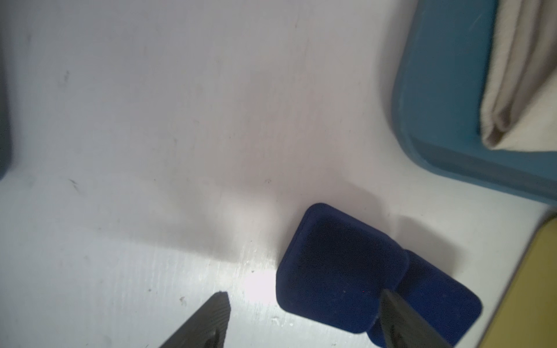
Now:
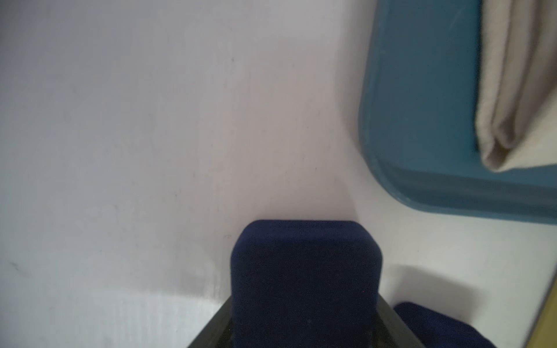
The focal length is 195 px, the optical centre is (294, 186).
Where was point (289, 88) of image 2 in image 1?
[341, 59]
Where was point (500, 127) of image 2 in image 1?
[499, 115]
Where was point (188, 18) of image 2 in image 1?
out of view
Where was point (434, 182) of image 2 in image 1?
[443, 152]
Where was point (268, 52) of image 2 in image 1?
[329, 25]
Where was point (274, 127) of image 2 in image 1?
[324, 90]
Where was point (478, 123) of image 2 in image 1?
[482, 110]
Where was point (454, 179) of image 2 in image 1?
[458, 152]
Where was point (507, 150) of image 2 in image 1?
[503, 132]
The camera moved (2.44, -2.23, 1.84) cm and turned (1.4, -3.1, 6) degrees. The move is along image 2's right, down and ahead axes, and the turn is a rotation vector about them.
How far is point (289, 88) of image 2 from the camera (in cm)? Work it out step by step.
In image 1: (341, 59)
Lens distortion: small, but non-square pixels can throw off triangulation
Depth ~ 7.9 cm
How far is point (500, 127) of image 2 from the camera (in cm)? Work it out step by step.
In image 1: (499, 115)
Lens distortion: small
Corrected for the turn = (499, 115) rotated by (-1.4, 3.1, -6) degrees = (511, 94)
Parallax in y = 94 - 127 = -33 px
Pixels from centre = 94 - 186 = -92 px
Depth = (focal length * move down - pixels from centre * move ahead) / parallax = (195 * (-2.23) - (-92) * 1.84) / (-33) = (-434.85 - (-169.28)) / (-33) = -265.57 / (-33) = 8.0 cm
